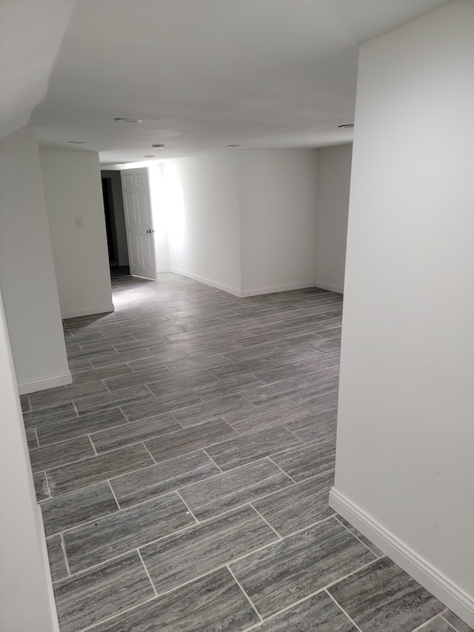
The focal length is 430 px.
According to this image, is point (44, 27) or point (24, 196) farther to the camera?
point (24, 196)

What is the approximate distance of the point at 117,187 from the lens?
34.3 feet

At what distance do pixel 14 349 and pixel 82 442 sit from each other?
117 cm

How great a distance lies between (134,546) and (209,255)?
19.5ft

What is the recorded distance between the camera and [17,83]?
4.90 ft

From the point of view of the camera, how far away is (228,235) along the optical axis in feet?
22.7

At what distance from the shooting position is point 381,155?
178cm

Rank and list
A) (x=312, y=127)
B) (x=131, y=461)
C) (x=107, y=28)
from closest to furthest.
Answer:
(x=107, y=28) < (x=131, y=461) < (x=312, y=127)

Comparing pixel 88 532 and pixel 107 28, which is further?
pixel 88 532

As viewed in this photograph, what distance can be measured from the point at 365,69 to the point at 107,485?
8.46 ft

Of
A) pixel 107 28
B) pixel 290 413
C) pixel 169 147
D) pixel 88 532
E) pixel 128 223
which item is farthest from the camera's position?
pixel 128 223

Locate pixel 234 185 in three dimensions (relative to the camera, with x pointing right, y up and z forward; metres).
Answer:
(-0.04, 1.98, 6.55)

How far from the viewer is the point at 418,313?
1.74 metres

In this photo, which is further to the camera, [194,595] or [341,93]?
[341,93]

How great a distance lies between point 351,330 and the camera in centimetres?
208

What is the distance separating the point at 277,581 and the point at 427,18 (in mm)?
2322

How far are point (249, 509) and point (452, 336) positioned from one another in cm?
146

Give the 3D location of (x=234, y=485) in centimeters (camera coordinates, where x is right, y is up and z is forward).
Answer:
(-2, -102, 260)

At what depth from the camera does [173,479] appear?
267cm

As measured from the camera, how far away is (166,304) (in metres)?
6.69

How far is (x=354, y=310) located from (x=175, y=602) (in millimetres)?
1518

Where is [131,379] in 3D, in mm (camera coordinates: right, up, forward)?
(-998, -602, 4086)

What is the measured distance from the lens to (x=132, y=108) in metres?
2.86
